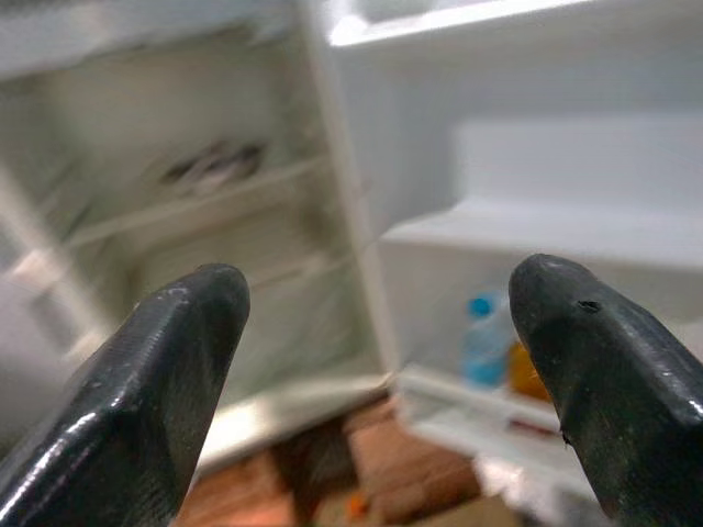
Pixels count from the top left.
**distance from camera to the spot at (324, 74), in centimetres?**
I'd estimate 42.4 cm.

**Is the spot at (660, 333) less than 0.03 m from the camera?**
No

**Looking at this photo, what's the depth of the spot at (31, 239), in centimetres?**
The depth is 54.1 cm.

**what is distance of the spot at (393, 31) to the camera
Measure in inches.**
Approximately 15.5 in.

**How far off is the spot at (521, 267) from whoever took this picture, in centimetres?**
Its depth is about 10.4 cm.

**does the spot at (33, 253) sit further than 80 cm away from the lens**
No

